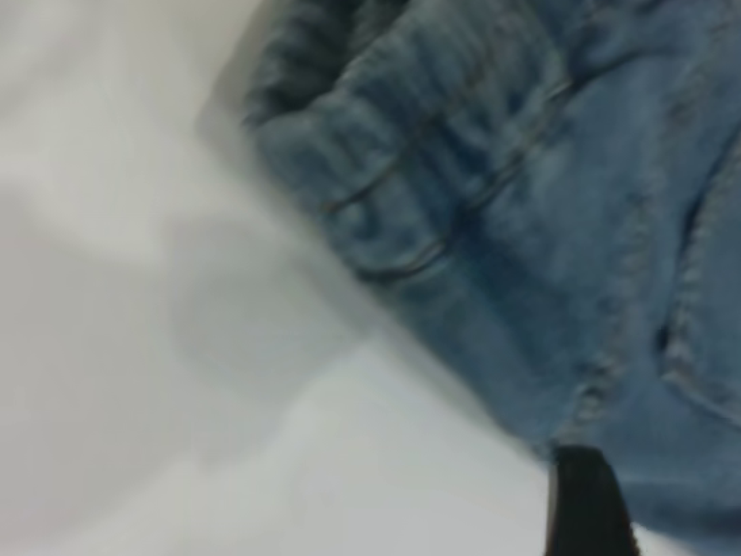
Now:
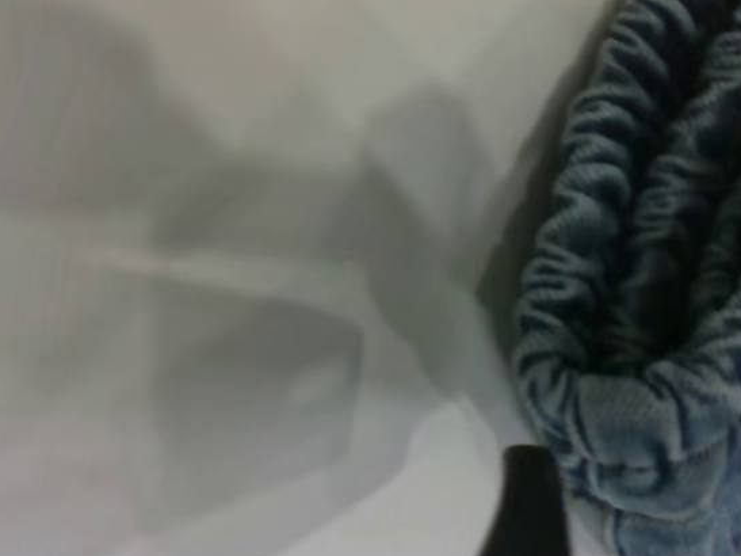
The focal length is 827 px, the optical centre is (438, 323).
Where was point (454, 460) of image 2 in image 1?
[266, 263]
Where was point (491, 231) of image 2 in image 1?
[245, 67]
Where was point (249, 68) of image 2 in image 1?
out of view
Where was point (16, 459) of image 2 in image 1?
out of view
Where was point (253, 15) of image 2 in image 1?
out of view
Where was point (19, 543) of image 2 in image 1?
out of view
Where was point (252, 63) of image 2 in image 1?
out of view
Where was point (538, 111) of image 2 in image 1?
out of view
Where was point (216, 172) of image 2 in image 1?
out of view
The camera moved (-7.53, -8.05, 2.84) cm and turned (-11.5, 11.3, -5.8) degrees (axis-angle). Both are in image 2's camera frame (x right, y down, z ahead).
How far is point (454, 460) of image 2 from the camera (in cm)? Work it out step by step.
Match in image 1: (266, 263)
Lens distortion: small
With the camera's turn undone = (266, 263) rotated by (11.5, -11.3, 5.8) degrees = (92, 53)
Parallax in y = 53 - 460 = -407 px
Pixels from centre = 53 - 323 = -270 px
Depth = (focal length × move down - pixels from centre × move ahead) / parallax = (827 × (-8.05) - (-270) × 2.84) / (-407) = (-6657.35 - (-766.8)) / (-407) = -5890.55 / (-407) = 14.5 cm
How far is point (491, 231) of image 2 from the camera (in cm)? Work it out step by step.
Match in image 1: (245, 67)
Lens distortion: small
With the camera's turn undone = (245, 67) rotated by (11.5, -11.3, 5.8) degrees = (75, -188)
Parallax in y = -188 - 231 = -419 px
Pixels from centre = -188 - 323 = -511 px
Depth = (focal length × move down - pixels from centre × move ahead) / parallax = (827 × (-8.05) - (-511) × 2.84) / (-419) = (-6657.35 - (-1451.24)) / (-419) = -5206.11 / (-419) = 12.4 cm
